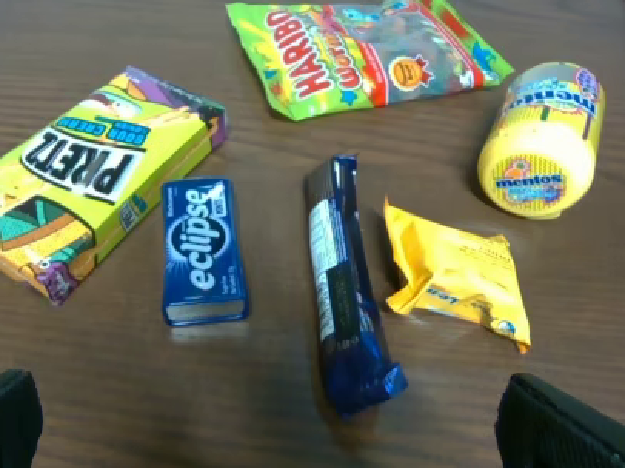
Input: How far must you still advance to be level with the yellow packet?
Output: The gripper's remaining advance to be level with the yellow packet is 12.3 cm.
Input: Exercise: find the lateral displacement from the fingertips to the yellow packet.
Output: The left-right offset of the yellow packet with respect to the end effector is 8.6 cm right.
